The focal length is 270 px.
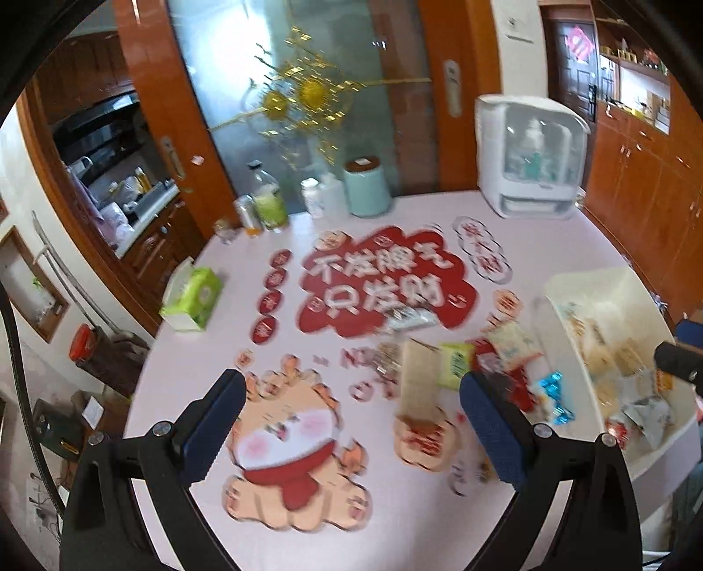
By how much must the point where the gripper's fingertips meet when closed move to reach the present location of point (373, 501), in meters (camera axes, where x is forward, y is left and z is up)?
(0.125, -0.028, -0.208)

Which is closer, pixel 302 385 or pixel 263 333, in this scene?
pixel 302 385

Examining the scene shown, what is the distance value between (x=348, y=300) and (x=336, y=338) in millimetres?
81

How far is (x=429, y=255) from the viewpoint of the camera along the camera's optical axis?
20.35 inches

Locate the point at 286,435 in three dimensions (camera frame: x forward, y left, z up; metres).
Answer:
(0.331, 0.087, -0.190)

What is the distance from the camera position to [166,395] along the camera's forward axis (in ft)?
1.33

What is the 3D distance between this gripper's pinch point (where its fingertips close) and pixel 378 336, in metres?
0.29

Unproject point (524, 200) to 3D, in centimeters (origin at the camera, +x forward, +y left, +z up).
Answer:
(50.6, -40.7, 22.7)

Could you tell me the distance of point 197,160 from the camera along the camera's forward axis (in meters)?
0.60

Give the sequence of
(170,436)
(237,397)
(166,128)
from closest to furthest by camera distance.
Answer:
(170,436), (237,397), (166,128)

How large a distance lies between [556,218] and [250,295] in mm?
768

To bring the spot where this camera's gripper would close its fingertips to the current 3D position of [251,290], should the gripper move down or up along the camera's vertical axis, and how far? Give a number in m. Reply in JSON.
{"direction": "up", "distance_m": 0.051}

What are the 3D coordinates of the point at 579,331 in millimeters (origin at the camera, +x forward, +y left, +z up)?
(290, -340, -50)

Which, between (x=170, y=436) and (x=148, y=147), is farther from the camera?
(x=148, y=147)

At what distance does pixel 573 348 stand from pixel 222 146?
0.86 metres

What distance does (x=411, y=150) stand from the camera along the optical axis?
64.1 cm

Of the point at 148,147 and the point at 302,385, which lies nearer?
the point at 302,385

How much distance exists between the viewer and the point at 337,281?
0.52 metres

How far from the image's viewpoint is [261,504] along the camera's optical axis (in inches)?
10.46

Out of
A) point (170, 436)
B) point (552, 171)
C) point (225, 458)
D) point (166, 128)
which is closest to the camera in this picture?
point (170, 436)

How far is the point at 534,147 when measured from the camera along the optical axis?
43.3 centimetres

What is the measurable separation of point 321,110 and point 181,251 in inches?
54.48

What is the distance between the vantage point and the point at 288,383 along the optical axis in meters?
0.39

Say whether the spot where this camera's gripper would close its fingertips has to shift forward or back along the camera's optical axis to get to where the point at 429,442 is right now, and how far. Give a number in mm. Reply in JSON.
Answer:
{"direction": "forward", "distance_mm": 162}

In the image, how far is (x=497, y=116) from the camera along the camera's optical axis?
15.42 inches

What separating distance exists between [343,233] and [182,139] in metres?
0.54

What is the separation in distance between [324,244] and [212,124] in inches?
18.27
